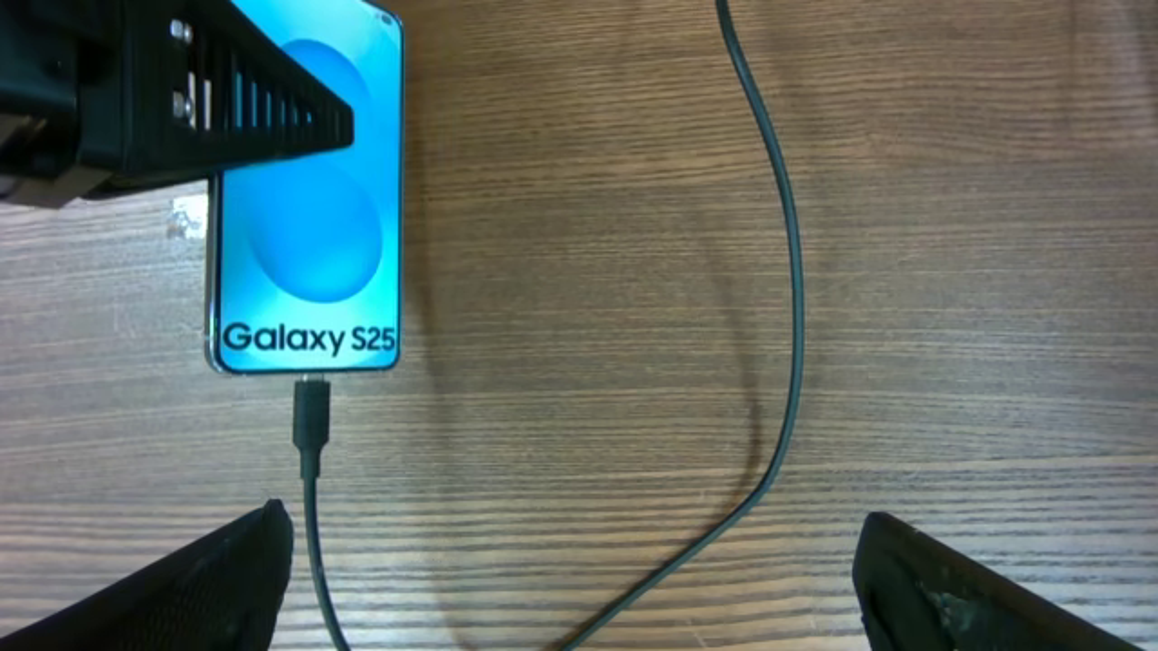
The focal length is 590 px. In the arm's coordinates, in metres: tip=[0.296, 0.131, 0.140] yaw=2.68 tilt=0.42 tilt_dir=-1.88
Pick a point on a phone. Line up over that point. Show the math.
Phone: at (303, 277)
Going straight down, the gripper lands at: (599, 403)
Gap right in the picture ≈ -0.100 m
Gap up in the picture ≈ 0.050 m
Picture right, in the arm's axes = (cos(yaw), sin(yaw)) = (cos(2.68), sin(2.68)) = (-0.895, 0.445)
Picture up, in the arm's axes = (-sin(yaw), cos(yaw)) = (-0.445, -0.895)
Move = gap right × picture right + gap up × picture up = -0.100 × (-0.895, 0.445) + 0.050 × (-0.445, -0.895) = (0.067, -0.089) m
Goal = tip + move = (0.296, 0.131) + (0.067, -0.089) = (0.363, 0.042) m
Length of the move = √(0.067² + (-0.089)²) = 0.111 m
Lined up before the move (within 0.02 m)? 0.111 ≥ 0.02, so no
